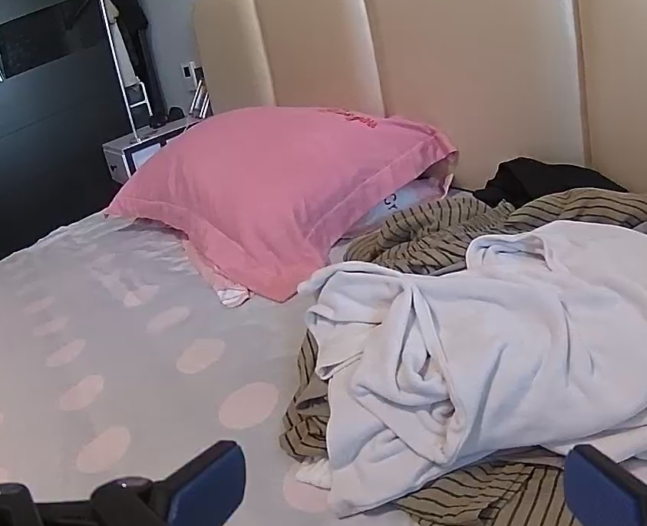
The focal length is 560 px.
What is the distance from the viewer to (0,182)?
2.285 meters

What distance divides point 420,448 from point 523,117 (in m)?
0.602

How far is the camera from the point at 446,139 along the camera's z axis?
3.310ft

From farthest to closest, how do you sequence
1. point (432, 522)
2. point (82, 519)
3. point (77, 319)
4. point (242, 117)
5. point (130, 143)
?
point (130, 143) > point (242, 117) > point (77, 319) > point (432, 522) > point (82, 519)

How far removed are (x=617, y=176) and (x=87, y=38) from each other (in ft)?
7.884

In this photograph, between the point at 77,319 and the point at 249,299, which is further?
the point at 77,319

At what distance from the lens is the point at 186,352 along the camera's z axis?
75.5 centimetres

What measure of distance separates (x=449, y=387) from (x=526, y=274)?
15.4 centimetres

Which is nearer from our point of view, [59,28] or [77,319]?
[77,319]

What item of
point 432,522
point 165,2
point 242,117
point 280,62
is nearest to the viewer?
point 432,522

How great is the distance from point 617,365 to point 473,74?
0.623m

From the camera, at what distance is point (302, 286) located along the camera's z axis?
0.637 meters

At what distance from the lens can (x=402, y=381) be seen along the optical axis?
0.460 m

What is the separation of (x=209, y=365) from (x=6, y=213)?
83.02 inches

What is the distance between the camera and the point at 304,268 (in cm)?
87.2

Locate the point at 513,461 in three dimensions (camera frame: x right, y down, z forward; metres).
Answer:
(0.153, 0.161, 0.433)

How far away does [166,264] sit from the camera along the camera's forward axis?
1.098 meters

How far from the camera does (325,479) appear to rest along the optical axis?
47.3cm

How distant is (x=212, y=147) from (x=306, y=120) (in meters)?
0.204

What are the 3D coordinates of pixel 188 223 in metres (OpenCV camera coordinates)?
(-0.259, -0.078, 1.088)

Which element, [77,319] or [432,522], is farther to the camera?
[77,319]

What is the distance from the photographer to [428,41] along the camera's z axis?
959 millimetres

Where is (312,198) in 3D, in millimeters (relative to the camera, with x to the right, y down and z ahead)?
(-18, -104, 931)
